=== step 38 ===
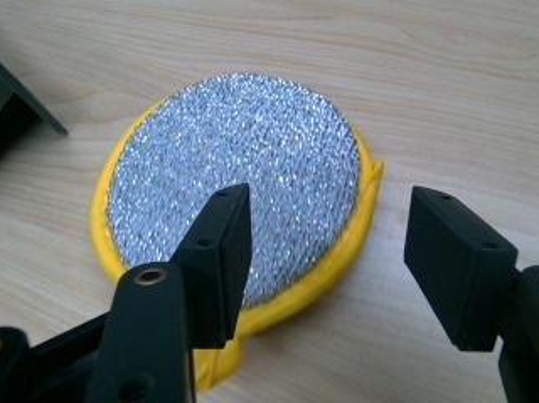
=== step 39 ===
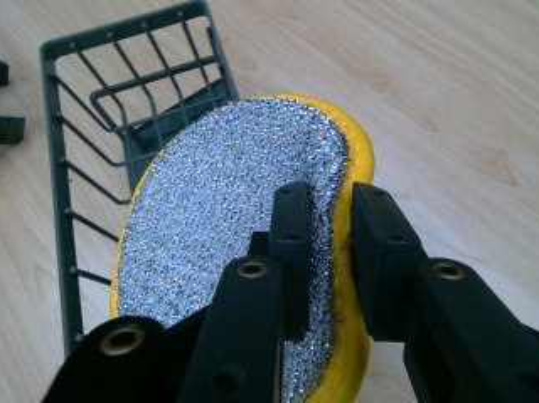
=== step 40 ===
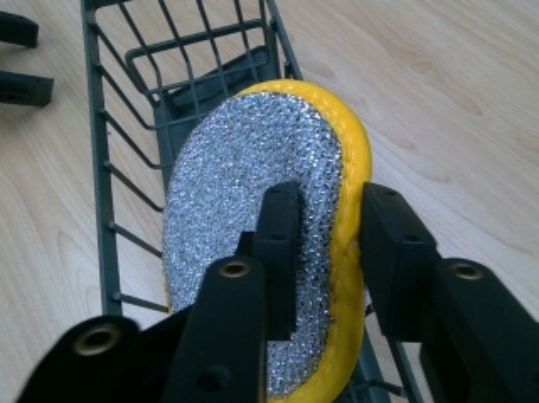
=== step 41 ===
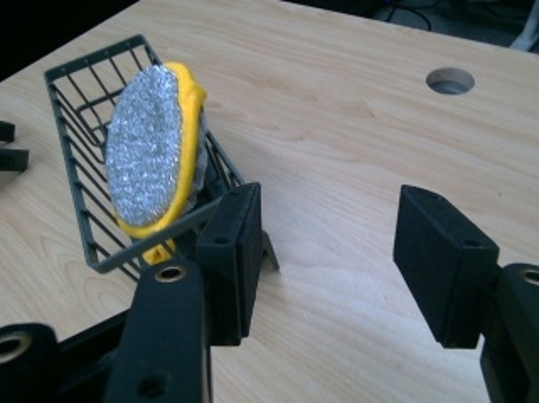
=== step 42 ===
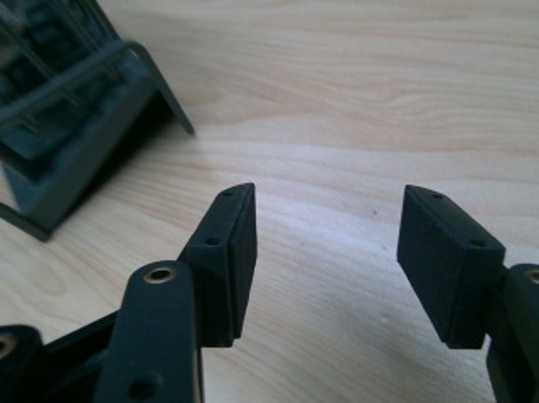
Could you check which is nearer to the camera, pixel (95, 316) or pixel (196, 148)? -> pixel (95, 316)
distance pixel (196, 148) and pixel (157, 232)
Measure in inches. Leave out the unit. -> 2
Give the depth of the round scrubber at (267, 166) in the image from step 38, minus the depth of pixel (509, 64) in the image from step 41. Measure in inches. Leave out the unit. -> -9
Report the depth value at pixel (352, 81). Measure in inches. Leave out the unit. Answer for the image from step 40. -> 11
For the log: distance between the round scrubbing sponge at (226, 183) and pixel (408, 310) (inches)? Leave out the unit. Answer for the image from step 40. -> 3
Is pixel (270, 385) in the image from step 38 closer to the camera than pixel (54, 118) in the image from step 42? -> yes
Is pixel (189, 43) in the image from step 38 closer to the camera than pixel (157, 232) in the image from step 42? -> no
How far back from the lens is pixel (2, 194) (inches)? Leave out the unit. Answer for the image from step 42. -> 8
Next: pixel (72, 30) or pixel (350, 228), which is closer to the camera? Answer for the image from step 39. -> pixel (350, 228)
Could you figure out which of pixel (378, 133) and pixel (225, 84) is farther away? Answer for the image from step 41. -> pixel (225, 84)
